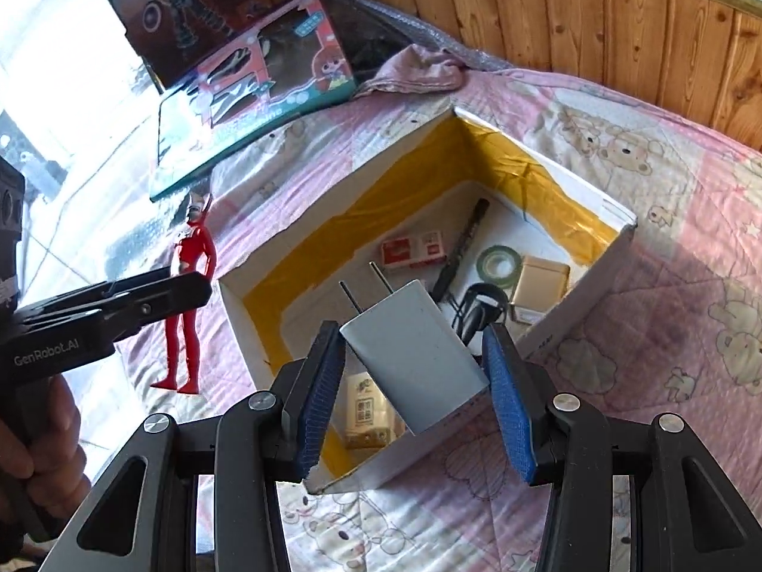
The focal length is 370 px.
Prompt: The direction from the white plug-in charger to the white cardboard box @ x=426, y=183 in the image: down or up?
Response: up

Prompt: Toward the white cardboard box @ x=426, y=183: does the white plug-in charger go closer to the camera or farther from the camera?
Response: farther

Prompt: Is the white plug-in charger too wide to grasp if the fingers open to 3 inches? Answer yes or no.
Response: no

